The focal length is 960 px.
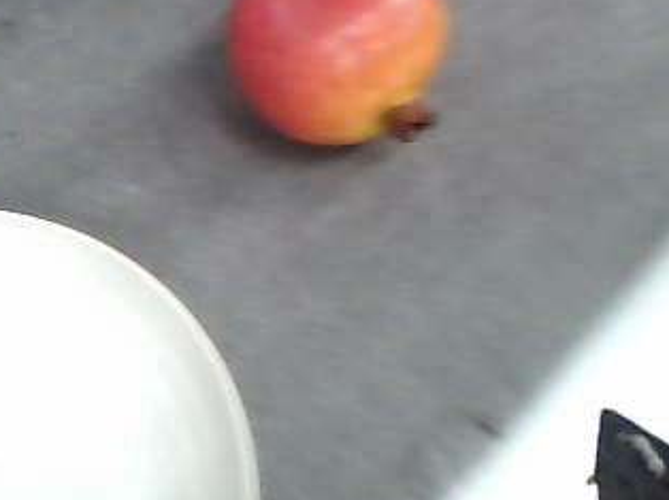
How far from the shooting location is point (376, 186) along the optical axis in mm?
380

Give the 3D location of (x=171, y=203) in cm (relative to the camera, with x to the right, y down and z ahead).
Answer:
(-6.2, -1.8, 36.3)

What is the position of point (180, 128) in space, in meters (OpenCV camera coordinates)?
(-0.061, -0.048, 0.379)

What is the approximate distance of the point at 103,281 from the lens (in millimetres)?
318

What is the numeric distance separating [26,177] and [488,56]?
0.20 m

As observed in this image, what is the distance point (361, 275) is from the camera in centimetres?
36.0

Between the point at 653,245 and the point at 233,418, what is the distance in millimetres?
183

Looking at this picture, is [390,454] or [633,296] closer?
[390,454]

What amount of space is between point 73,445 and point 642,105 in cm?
26.9

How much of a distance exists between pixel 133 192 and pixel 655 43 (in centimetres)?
23.9

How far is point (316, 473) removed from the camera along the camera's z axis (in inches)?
12.70

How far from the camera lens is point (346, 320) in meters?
0.35

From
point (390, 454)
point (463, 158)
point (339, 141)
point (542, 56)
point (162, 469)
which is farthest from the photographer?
point (542, 56)

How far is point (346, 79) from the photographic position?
339mm

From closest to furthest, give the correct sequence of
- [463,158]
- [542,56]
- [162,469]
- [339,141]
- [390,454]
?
[162,469]
[390,454]
[339,141]
[463,158]
[542,56]

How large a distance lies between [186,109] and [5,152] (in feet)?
0.24

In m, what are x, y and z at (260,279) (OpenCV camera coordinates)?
(-0.027, 0.011, 0.353)

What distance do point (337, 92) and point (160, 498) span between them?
0.15 m

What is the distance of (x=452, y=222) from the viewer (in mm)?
376

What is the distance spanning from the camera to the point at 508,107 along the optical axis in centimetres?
40.7

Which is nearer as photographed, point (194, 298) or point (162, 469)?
point (162, 469)

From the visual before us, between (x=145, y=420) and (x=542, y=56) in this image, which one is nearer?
(x=145, y=420)

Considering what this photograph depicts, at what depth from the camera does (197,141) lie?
378 mm
